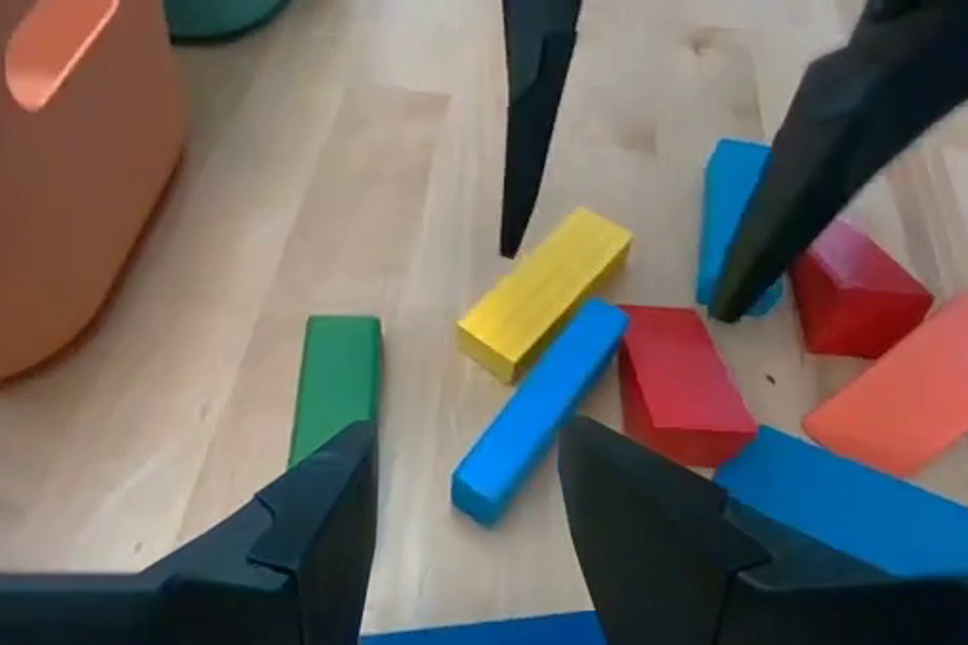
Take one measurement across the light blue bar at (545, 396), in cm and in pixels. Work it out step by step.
True size: about 7.8 cm
Edge pixels: (464, 512), (610, 305)
Size in the image = sqrt((610 - 464)^2 + (512 - 305)^2) = 253 px
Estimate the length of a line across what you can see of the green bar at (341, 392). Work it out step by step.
True size: about 2.4 cm
Edge pixels: (299, 387), (379, 397)
Size in the image = sqrt((379 - 299)^2 + (397 - 387)^2) = 81 px
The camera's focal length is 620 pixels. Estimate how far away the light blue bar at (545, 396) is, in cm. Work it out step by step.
Depth = focal length * true size / size in the image = 620 * 7.8 / 253 = 19.1 cm
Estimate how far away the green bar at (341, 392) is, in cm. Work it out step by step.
Depth = focal length * true size / size in the image = 620 * 2.4 / 81 = 18.4 cm
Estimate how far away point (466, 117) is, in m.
0.274
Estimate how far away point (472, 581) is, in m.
0.172
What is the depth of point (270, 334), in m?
0.214
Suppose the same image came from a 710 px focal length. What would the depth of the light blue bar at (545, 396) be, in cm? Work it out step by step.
Depth = focal length * true size / size in the image = 710 * 7.8 / 253 = 21.9 cm
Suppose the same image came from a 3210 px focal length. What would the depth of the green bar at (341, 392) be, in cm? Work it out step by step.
Depth = focal length * true size / size in the image = 3210 * 2.4 / 81 = 95.1 cm
